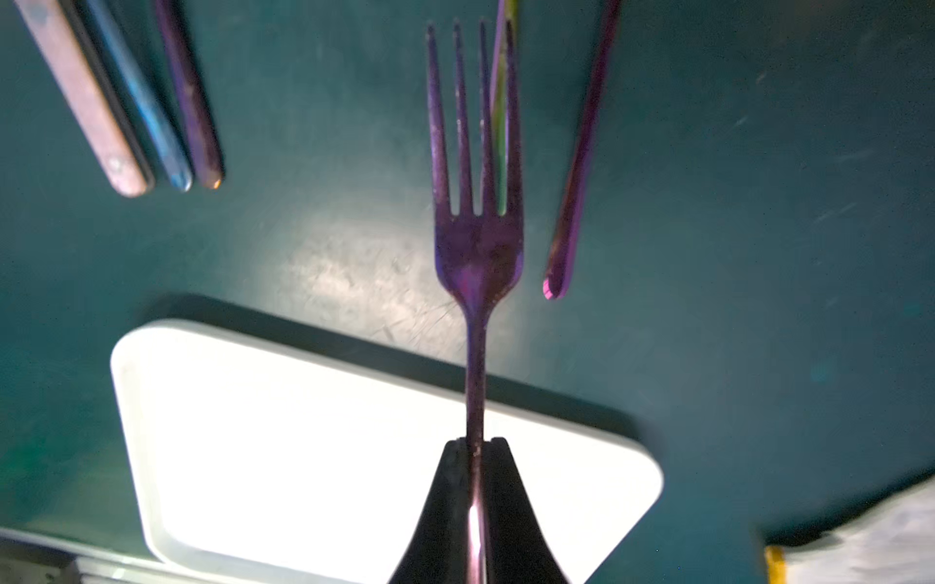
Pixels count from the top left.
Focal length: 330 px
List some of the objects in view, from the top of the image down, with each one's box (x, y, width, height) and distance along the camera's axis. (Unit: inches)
purple utensil handle: [543, 0, 79, 300]; 6.0 in
purple utensil handle: [153, 0, 70, 189]; 5.2 in
blue utensil handle: [88, 0, 104, 192]; 5.3 in
white plastic tray: [111, 321, 551, 263]; 8.2 in

